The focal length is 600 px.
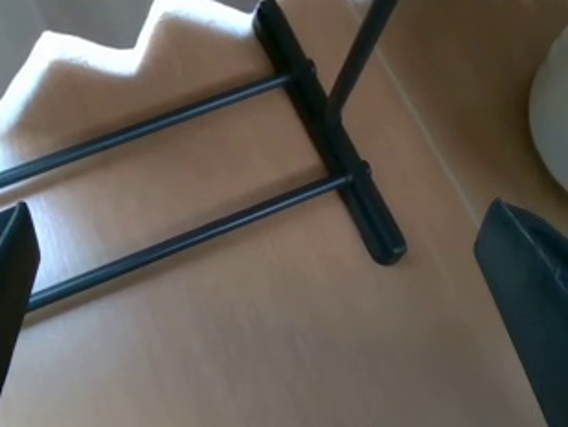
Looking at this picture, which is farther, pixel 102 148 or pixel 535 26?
pixel 535 26

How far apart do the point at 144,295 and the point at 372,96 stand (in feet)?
1.40

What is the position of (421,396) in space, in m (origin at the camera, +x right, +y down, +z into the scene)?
(0.164, 0.223, 0.737)

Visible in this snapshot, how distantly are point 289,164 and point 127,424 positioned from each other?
0.39 metres

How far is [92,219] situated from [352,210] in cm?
33.6

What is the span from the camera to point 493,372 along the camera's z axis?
0.76 m

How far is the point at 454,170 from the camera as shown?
0.86 meters

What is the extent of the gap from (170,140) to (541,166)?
1.698 ft

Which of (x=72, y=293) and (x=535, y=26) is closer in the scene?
(x=72, y=293)

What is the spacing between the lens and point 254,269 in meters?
0.76

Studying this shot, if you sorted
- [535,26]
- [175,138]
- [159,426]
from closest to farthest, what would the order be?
[159,426], [175,138], [535,26]

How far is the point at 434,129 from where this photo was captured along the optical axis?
0.88 meters

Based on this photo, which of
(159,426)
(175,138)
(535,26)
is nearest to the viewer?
(159,426)

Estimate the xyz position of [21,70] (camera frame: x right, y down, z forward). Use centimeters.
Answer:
(-36.3, -19.7, 80.0)

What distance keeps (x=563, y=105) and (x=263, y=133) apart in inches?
14.98

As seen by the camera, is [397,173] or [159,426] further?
[397,173]

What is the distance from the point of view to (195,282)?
740 millimetres

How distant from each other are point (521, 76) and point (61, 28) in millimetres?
657

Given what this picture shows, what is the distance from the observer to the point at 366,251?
2.606 feet

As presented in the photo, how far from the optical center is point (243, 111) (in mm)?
838

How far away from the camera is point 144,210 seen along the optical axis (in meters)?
0.76

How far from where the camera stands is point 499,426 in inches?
29.16

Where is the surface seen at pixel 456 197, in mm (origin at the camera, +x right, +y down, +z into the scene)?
(229, -20, 844)
